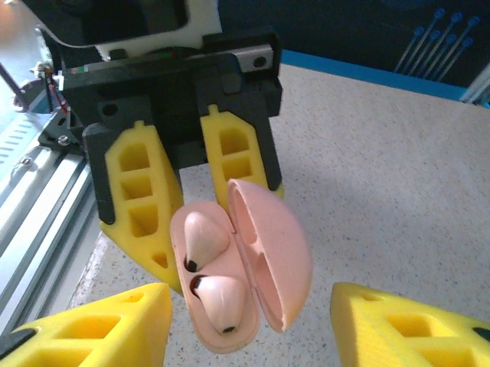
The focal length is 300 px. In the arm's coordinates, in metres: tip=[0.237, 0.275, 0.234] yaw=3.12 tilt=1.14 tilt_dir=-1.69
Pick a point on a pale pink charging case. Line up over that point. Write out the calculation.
Pale pink charging case: at (268, 255)
Spot straight below the gripper: (250, 297)
Offset right in the picture ≈ 0.000 m
Offset up in the picture ≈ 0.003 m
Picture right, in the arm's axes = (cos(yaw), sin(yaw)) = (cos(3.12), sin(3.12)) = (-1.000, 0.022)
Picture up, in the arm's axes = (-sin(yaw), cos(yaw)) = (-0.022, -1.000)
Move = offset right × picture right + offset up × picture up = 0.000 × (-1.000, 0.022) + 0.003 × (-0.022, -1.000) = (0.000, -0.003) m
New position = tip + move = (0.237, 0.275) + (0.000, -0.003) = (0.237, 0.272) m
Length of the move = √(0.000² + (-0.003)²) = 0.003 m
Lined up to begin with (within 0.02 m)? 0.003 < 0.02, so yes
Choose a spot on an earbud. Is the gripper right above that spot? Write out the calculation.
Earbud: at (222, 294)
Spot straight below the gripper: (250, 297)
Offset right in the picture ≈ -0.010 m
Offset up in the picture ≈ -0.002 m
Picture right, in the arm's axes = (cos(yaw), sin(yaw)) = (cos(3.12), sin(3.12)) = (-1.000, 0.022)
Picture up, in the arm's axes = (-sin(yaw), cos(yaw)) = (-0.022, -1.000)
Move = offset right × picture right + offset up × picture up = -0.010 × (-1.000, 0.022) + (-0.002) × (-0.022, -1.000) = (0.010, 0.002) m
New position = tip + move = (0.237, 0.275) + (0.010, 0.002) = (0.247, 0.277) m
Length of the move = √(0.010² + 0.002²) = 0.010 m
Lined up (within 0.02 m)? 0.010 < 0.02, so yes
